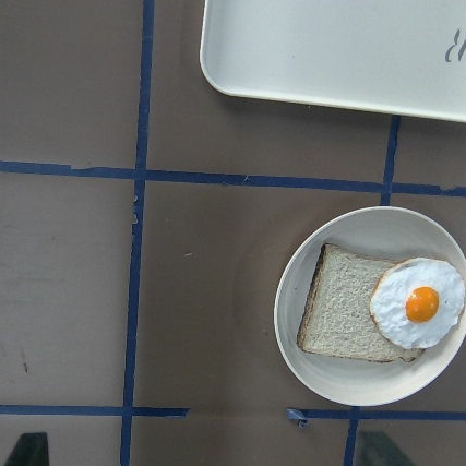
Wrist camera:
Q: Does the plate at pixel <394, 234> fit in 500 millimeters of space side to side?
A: yes
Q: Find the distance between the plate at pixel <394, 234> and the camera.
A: 492 millimeters
